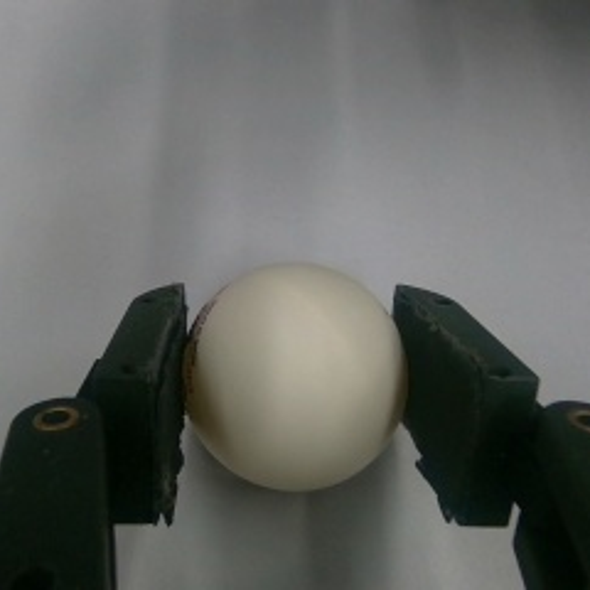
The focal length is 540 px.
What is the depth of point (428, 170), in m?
0.138
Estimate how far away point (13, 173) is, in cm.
14.4
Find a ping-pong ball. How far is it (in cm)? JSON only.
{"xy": [296, 362], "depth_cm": 7.0}
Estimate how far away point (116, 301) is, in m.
0.129
